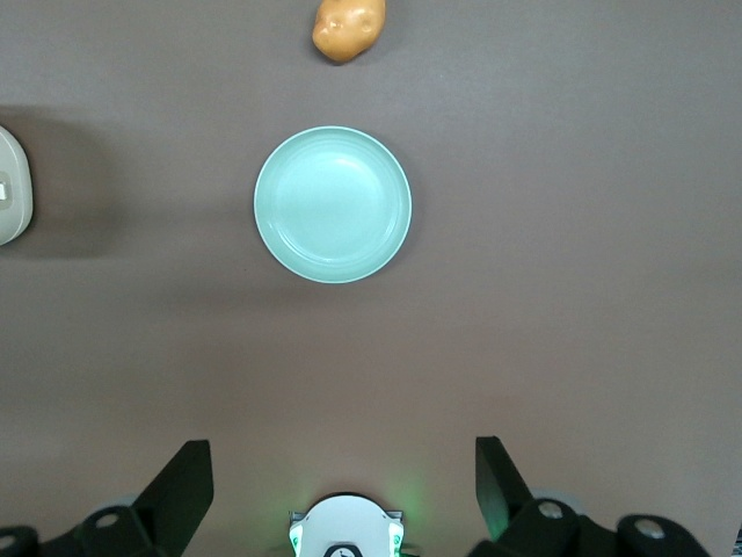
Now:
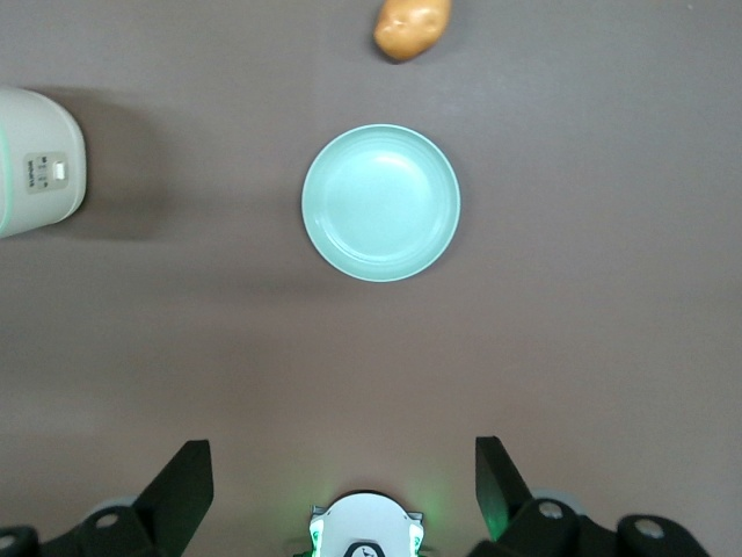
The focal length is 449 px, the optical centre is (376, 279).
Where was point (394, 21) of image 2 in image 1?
[330, 23]
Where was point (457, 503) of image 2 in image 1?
[435, 498]
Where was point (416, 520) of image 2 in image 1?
[396, 518]
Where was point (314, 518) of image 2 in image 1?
[294, 524]
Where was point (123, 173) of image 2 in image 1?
[71, 190]
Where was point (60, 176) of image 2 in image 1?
[3, 197]
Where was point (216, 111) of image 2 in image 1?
[161, 123]
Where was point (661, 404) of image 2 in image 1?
[626, 385]
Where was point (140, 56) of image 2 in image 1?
[79, 70]
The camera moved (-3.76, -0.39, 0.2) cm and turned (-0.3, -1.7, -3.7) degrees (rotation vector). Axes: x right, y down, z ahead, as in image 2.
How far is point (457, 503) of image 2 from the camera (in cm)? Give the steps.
Match in image 1: (435, 498)
Lens distortion: small
Corrected for the turn = (435, 498) rotated by (0.3, 1.7, 3.7) degrees = (434, 500)
Disparity in x = 434 - 457 = -23 px
Pixels from centre = 434 - 376 = 58 px
Depth = (focal length * move right - pixels from centre * move ahead) / disparity = (449 * (-3.76) - 58 * 0.2) / (-23) = (-1688.24 - 11.6) / (-23) = -1699.84 / (-23) = 73.9 cm
